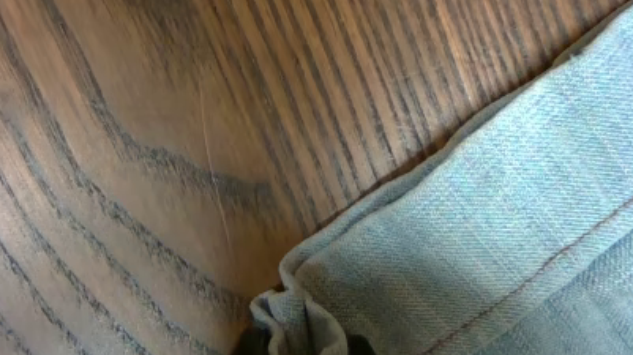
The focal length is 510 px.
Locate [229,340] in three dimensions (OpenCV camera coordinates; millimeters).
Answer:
(-17, 32, 100)

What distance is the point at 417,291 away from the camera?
0.315 ft

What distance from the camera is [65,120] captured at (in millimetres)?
94

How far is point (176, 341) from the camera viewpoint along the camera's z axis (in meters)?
0.100

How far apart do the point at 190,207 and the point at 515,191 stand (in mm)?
61

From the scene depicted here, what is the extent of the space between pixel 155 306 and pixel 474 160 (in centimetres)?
6.6

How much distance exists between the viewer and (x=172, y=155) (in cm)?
9.6

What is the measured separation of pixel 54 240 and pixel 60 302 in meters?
0.012

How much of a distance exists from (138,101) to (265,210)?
0.102 feet

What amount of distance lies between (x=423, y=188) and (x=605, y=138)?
0.034 m

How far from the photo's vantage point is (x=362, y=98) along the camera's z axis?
0.315 feet

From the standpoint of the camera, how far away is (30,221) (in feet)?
0.315

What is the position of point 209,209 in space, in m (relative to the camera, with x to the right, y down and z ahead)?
(-0.020, 0.006, 0.097)

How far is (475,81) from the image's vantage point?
0.096 meters

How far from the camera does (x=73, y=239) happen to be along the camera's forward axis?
0.097m

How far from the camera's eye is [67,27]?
0.304ft

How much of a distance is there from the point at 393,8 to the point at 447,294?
5.4cm

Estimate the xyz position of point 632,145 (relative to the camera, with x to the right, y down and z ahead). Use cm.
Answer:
(5.8, -0.6, 9.3)
